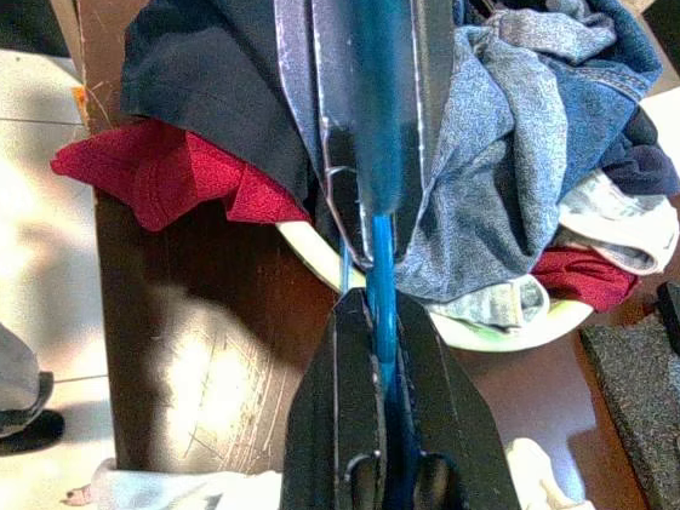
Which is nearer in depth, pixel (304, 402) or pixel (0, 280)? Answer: Pixel (304, 402)
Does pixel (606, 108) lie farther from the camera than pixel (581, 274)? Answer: No
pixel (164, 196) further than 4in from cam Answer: Yes
